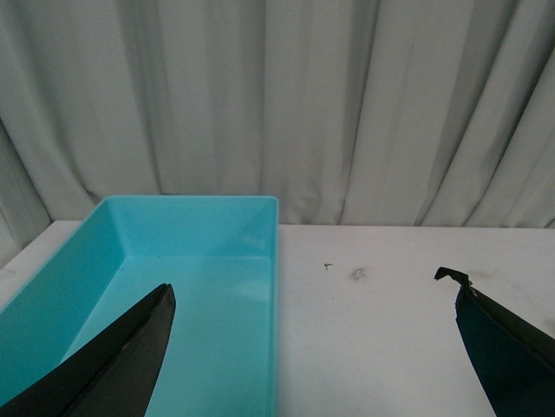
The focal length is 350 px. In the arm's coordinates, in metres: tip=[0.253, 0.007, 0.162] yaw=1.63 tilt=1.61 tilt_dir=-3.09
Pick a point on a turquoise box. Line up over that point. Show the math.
Turquoise box: pixel (261, 261)
Where the gripper would land: below the image
Offset right in the image ≈ -0.025 m
Offset up in the image ≈ 0.346 m
Image right, in the arm's axes = (cos(yaw), sin(yaw)) = (cos(1.63), sin(1.63)) = (-0.059, 0.998)
Image up, in the arm's axes = (-sin(yaw), cos(yaw)) = (-0.998, -0.059)
Move = offset right × image right + offset up × image up = -0.025 × (-0.059, 0.998) + 0.346 × (-0.998, -0.059) = (-0.344, -0.045) m
Goal = tip + move = (0.253, 0.007) + (-0.344, -0.045) = (-0.091, -0.038) m
Length of the move = √((-0.344)² + (-0.045)²) = 0.347 m
Already lined up (within 0.02 m)? 0.347 ≥ 0.02, so no
